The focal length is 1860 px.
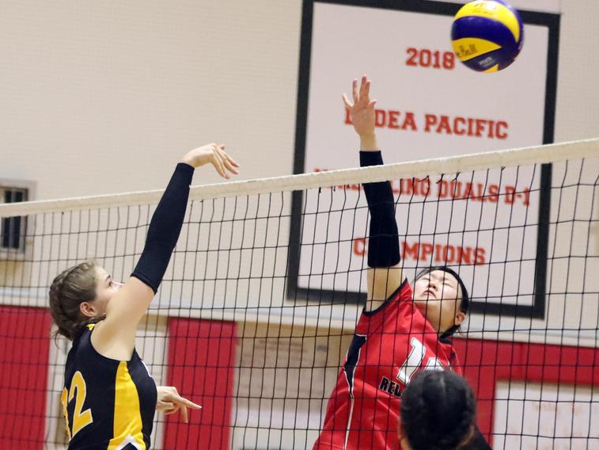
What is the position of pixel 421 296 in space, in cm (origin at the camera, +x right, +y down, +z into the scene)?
(43, 26, 663)

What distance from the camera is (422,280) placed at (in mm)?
6701

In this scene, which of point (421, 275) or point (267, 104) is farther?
point (267, 104)

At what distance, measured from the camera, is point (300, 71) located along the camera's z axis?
1400 centimetres

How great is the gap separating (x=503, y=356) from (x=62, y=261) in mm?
3245

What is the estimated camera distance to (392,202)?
6383 millimetres

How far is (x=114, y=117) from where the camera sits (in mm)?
13641

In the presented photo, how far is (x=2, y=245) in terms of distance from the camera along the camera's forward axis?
13.0m

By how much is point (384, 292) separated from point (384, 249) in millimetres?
154

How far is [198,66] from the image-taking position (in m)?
13.9

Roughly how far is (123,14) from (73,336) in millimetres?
8302

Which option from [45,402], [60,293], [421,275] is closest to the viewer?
[60,293]

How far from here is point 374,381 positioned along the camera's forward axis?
238 inches

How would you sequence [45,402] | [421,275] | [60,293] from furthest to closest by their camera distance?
[45,402] > [421,275] > [60,293]

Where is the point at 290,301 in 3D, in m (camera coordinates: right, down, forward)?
(-0.06, 0.56, 13.58)

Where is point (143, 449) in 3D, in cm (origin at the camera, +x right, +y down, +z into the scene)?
(-45, 65, 541)

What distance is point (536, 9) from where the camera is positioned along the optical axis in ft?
47.4

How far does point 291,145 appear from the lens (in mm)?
13860

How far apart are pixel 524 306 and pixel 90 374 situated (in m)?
8.95

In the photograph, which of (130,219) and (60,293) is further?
(130,219)

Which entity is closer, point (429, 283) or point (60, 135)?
point (429, 283)

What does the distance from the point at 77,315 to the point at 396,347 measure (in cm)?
111

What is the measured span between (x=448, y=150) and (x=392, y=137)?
44 cm
